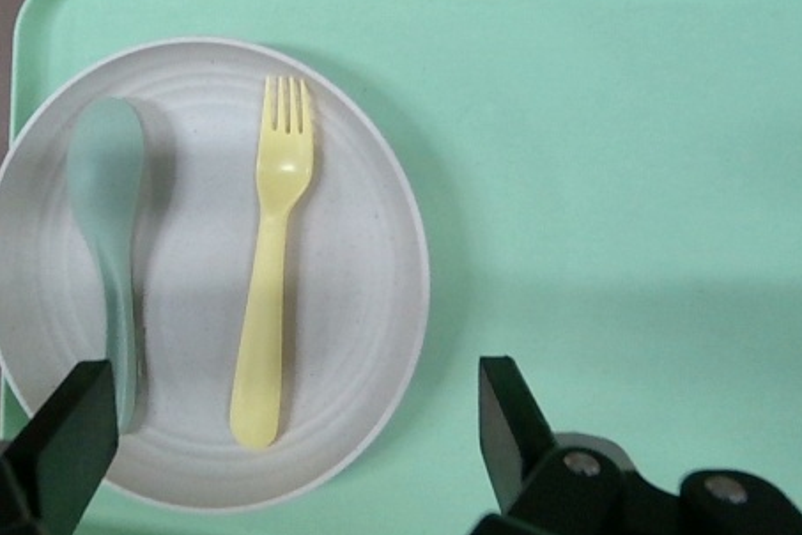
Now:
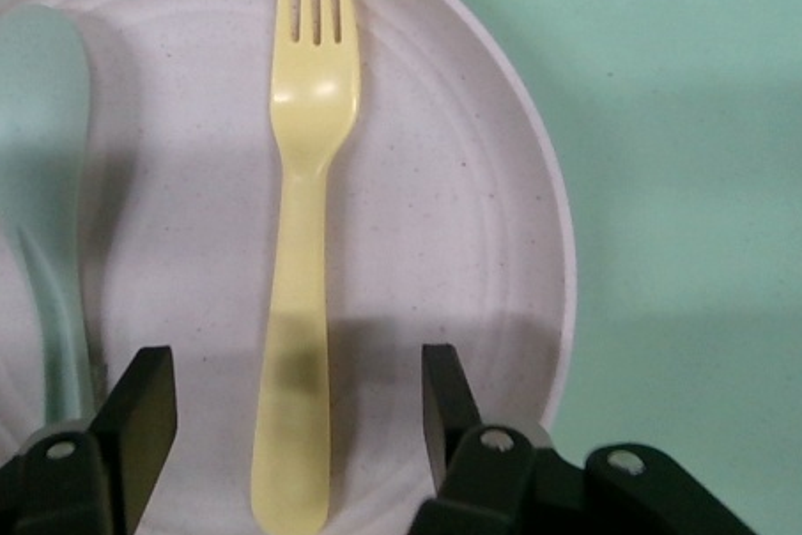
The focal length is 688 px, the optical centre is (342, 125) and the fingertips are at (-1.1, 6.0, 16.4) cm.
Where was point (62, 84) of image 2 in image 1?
[127, 151]
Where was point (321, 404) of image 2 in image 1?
[276, 364]
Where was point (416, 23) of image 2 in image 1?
[349, 126]
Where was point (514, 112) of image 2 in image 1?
[400, 191]
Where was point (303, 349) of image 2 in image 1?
[267, 327]
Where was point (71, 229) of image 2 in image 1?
[128, 239]
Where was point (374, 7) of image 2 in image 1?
[324, 112]
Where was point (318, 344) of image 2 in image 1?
[276, 325]
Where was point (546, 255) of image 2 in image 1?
[416, 279]
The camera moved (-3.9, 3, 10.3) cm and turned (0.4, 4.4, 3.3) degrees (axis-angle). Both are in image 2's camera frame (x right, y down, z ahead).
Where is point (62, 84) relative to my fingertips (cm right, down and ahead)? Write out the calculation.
Same point in image 1: (127, 151)
Lens distortion: small
Without the rotation = (127, 151) rotated by (-0.4, -4.4, -3.3) degrees = (69, 171)
Shift in y = 171 - 84 = 87 px
Pixels from centre = 171 - 125 = 46 px
Depth = (focal length * move down - pixels from centre * move ahead) / shift = (688 * 3 - 46 * 10.3) / 87 = (2064 - 473.8) / 87 = 1590.2 / 87 = 18.3 cm
Right of the camera = (x - centre x) * depth / focal length = (62 - 342) * 18.3 / 688 = -7.4 cm
Down from the camera = (y - centre y) * depth / focal length = (84 - 125) * 18.3 / 688 = -1.1 cm
Offset = (right, down, depth) - fingertips = (-7.4, -1.1, 18.3) - (-1.1, 6.0, 16.4) = (-6.3, -7.1, 1.9) cm
Is that point where the fingertips would close? no
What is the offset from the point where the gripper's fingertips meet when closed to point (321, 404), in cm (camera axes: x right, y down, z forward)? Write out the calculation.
Same point in image 1: (276, 364)
Lens distortion: small
Without the rotation = (276, 364) rotated by (-0.4, -4.4, -3.3) degrees = (236, 377)
Shift in x = 236 - 321 = -85 px
Pixels from centre = 236 - 342 = -106 px
Depth = (focal length * move right - pixels from centre * move ahead) / shift = (688 * (-3.9) - (-106) * 10.3) / (-85) = (-2683.2 - (-1091.8)) / (-85) = -1591.4 / (-85) = 18.7 cm
Right of the camera = (x - centre x) * depth / focal length = (321 - 342) * 18.7 / 688 = -0.6 cm
Down from the camera = (y - centre y) * depth / focal length = (404 - 125) * 18.7 / 688 = 7.6 cm
Offset = (right, down, depth) - fingertips = (-0.6, 7.6, 18.7) - (-1.1, 6.0, 16.4) = (0.5, 1.6, 2.3) cm
Is that point where the fingertips would close? no
